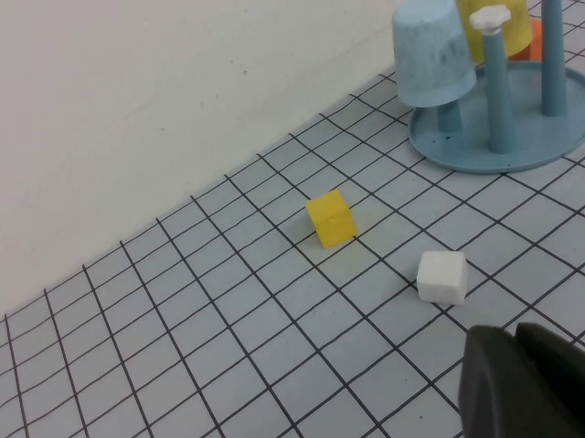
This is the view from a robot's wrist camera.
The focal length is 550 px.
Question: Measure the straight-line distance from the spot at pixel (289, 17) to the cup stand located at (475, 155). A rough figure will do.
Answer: about 27 cm

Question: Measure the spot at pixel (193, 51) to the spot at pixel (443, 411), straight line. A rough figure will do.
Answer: about 45 cm

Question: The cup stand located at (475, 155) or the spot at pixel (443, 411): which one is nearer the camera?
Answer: the spot at pixel (443, 411)

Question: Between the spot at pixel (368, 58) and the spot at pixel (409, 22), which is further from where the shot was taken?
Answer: the spot at pixel (368, 58)

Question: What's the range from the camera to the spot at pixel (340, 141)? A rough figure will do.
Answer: about 68 cm

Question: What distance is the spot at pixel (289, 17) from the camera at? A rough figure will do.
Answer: about 66 cm

